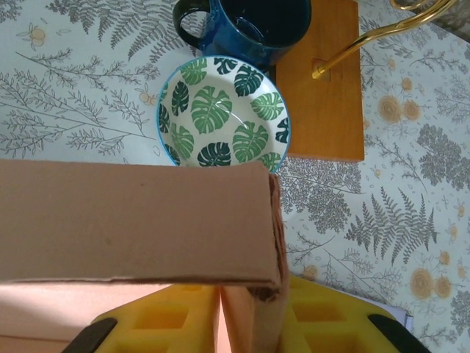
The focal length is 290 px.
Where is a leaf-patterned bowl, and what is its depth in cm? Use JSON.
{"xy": [222, 115], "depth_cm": 29.8}
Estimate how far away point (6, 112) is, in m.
0.243
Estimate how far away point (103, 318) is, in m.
0.064
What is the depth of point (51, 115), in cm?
25.4
